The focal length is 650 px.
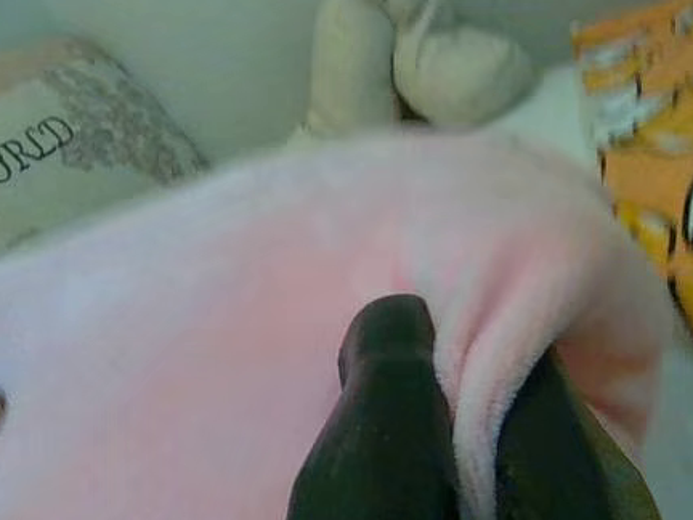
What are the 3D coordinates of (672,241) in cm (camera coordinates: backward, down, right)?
(-49.3, -1.4, 25.3)

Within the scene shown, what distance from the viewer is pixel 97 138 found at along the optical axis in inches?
47.20

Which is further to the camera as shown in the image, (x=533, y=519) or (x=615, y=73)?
(x=615, y=73)

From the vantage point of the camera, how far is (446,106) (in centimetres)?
99.1

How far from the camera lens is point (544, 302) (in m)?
0.074

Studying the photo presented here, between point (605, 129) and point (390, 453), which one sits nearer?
point (390, 453)

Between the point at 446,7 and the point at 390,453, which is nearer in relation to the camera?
the point at 390,453

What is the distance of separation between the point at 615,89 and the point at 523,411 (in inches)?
35.10

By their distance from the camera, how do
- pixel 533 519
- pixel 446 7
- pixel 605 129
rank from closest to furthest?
1. pixel 533 519
2. pixel 605 129
3. pixel 446 7

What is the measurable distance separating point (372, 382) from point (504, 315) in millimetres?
17

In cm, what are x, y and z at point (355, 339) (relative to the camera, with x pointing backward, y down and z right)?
(-7.6, 0.9, 0.1)

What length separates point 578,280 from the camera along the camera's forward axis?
80mm

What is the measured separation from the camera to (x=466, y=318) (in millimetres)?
75

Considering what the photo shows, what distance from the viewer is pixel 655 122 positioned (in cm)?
71.7

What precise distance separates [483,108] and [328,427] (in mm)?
955

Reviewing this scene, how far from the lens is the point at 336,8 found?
3.406 ft

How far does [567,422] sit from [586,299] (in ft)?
0.080

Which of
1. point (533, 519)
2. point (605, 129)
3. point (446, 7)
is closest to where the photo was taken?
point (533, 519)

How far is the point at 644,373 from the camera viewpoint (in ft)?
0.346

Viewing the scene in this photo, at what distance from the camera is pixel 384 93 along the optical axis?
3.453 ft

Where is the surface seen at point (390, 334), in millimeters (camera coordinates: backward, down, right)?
(-74, 9, 5)

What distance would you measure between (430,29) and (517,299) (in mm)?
999

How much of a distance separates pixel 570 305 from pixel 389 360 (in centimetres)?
2.3
